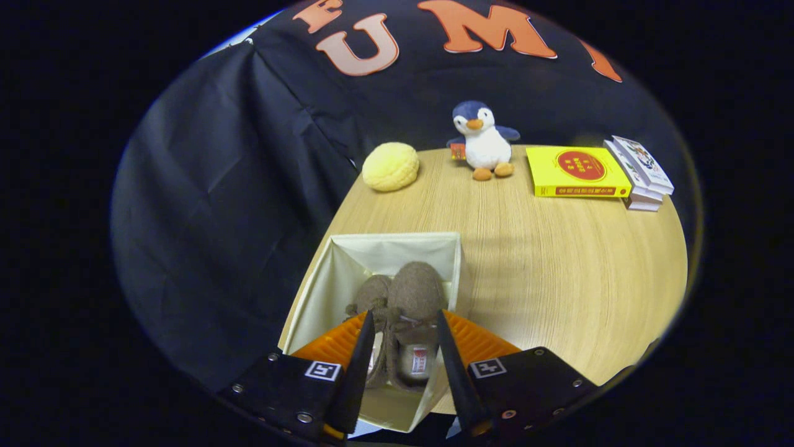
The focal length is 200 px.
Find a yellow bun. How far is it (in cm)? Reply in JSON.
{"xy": [389, 168], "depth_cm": 50.7}
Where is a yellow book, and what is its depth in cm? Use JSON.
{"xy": [566, 172], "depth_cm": 33.6}
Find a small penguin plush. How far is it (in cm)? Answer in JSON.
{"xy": [484, 135], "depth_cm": 40.8}
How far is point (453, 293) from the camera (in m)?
0.182
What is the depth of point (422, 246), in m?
0.252
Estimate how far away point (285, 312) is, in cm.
77.5
